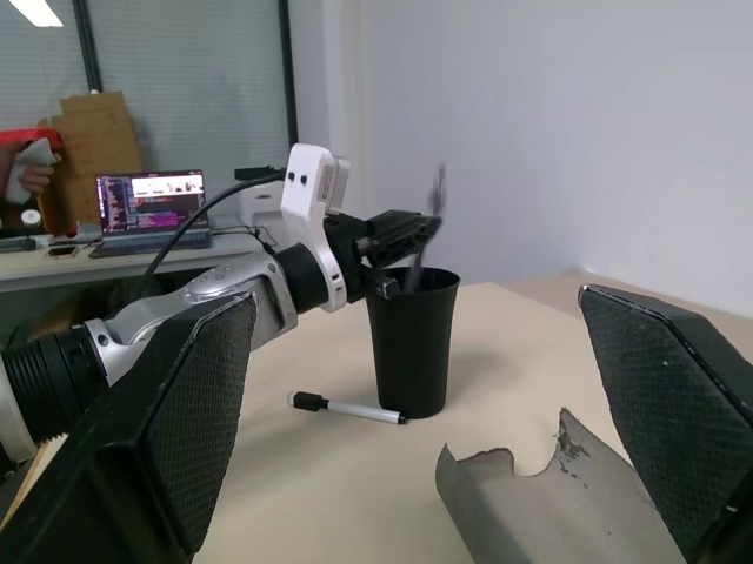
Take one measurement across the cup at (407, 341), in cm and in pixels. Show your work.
True size ≈ 6.2 cm
Edge pixels: (372, 337), (448, 346)
Size in the image = √((448 − 372)² + (346 − 337)²) = 77 px
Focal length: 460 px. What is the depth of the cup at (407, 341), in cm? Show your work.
Distance = focal length × true size / size in the image = 460 × 6.2 / 77 = 37.0 cm
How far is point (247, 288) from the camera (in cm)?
28.5
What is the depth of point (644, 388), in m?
0.078
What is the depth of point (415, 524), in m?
0.276
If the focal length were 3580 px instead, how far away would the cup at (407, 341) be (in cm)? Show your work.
Distance = focal length × true size / size in the image = 3580 × 6.2 / 77 = 288.3 cm
